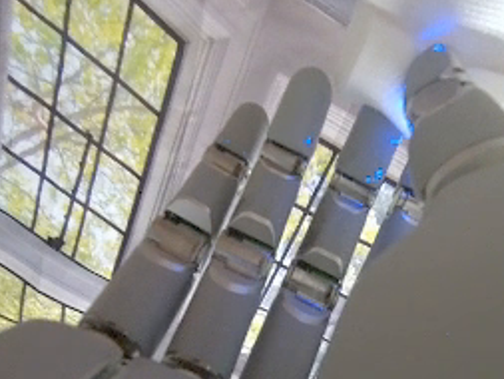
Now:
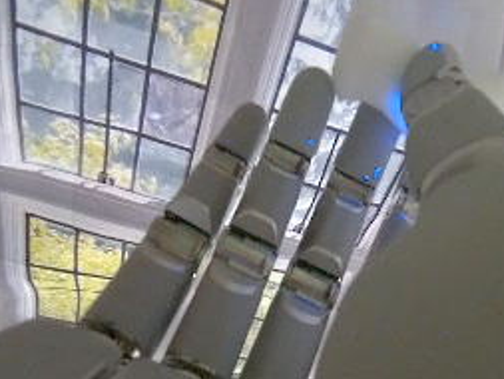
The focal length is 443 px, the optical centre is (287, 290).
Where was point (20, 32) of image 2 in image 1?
hidden
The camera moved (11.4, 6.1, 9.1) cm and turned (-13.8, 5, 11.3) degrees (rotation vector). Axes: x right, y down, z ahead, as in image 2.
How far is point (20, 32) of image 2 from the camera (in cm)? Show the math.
Match in image 1: hidden, so can't triangulate
Estimated depth ≈ 37.9 cm
